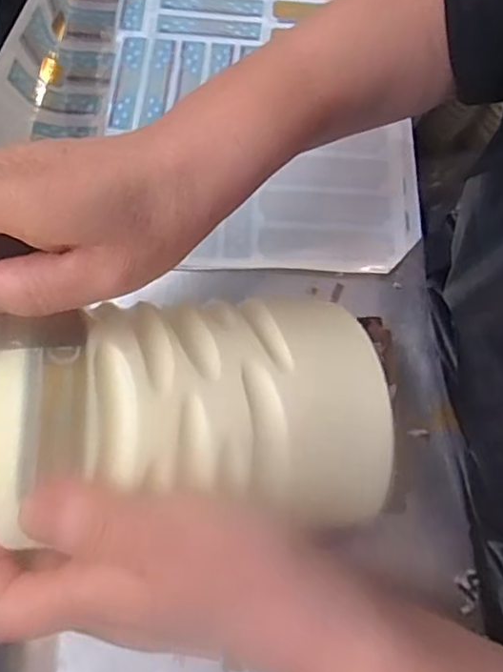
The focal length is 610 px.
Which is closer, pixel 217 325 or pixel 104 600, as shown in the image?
pixel 104 600

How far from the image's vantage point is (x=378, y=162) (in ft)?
1.443

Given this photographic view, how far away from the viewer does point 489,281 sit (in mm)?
291

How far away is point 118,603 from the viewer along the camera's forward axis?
247 millimetres

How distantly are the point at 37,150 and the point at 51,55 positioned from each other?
0.885ft

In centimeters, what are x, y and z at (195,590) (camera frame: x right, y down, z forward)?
(-2.1, 8.6, 24.3)

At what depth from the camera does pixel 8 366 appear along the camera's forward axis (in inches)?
9.69

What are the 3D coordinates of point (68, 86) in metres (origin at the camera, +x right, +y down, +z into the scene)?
(-0.142, -0.193, 0.433)

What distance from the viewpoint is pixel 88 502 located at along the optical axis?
242 millimetres

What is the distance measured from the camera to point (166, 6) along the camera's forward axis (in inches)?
17.82

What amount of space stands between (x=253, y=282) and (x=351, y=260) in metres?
0.070

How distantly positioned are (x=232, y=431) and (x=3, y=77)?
29.2 cm

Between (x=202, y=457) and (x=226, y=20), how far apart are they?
362 mm

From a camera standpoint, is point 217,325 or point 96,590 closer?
point 96,590

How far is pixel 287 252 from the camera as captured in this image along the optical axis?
0.422 meters

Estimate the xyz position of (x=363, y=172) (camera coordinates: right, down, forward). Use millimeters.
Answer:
(84, -125, 440)

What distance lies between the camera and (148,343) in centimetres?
26.5

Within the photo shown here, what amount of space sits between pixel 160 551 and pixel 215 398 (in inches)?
2.28

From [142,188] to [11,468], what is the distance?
0.379ft

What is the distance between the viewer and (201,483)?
0.844 ft
